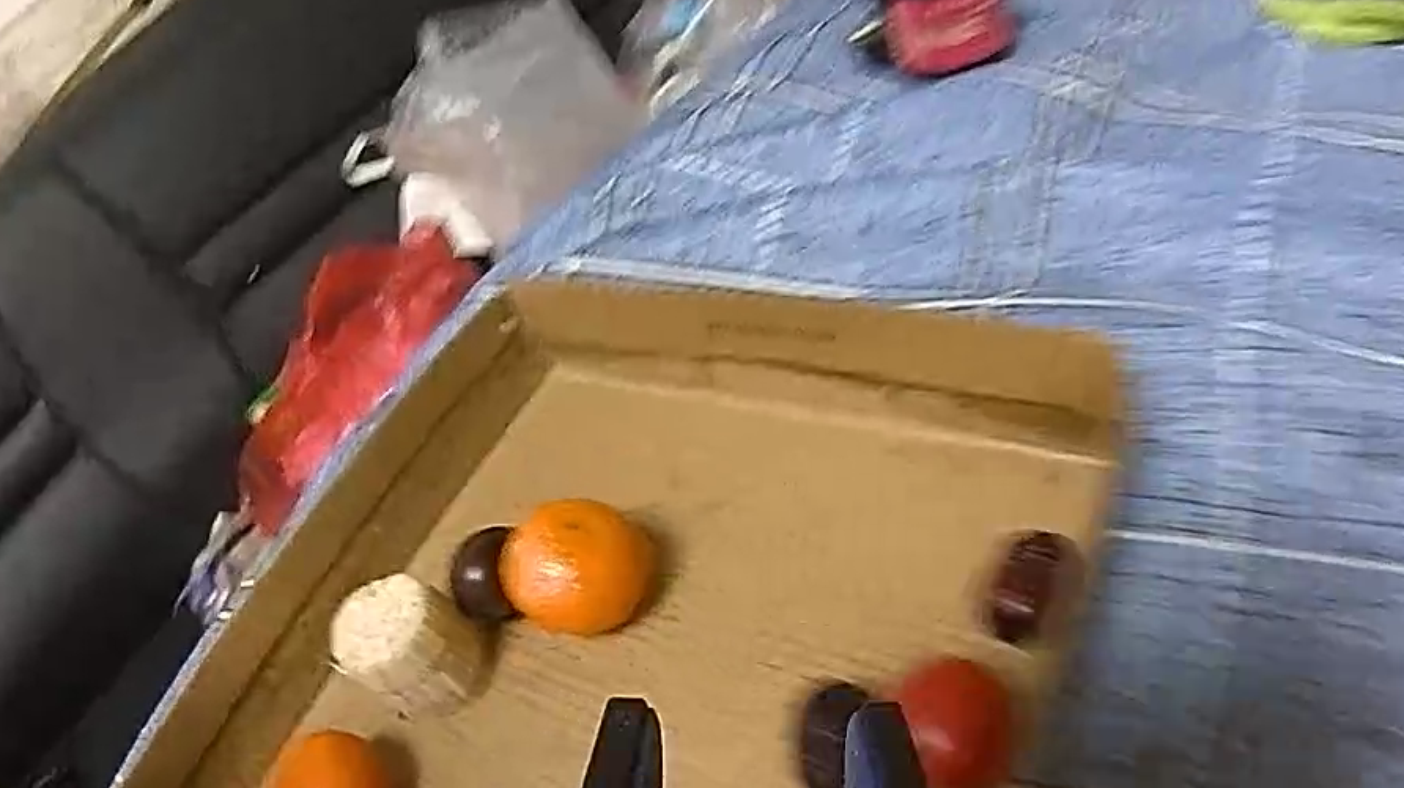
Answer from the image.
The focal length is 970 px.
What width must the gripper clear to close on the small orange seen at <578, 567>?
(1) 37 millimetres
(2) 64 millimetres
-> 1
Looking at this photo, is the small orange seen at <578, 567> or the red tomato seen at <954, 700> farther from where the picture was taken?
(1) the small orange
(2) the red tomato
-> 1
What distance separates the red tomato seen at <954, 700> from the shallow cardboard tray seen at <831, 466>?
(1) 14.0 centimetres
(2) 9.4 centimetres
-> 2
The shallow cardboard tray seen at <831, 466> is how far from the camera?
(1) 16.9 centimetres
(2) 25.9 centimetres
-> 2
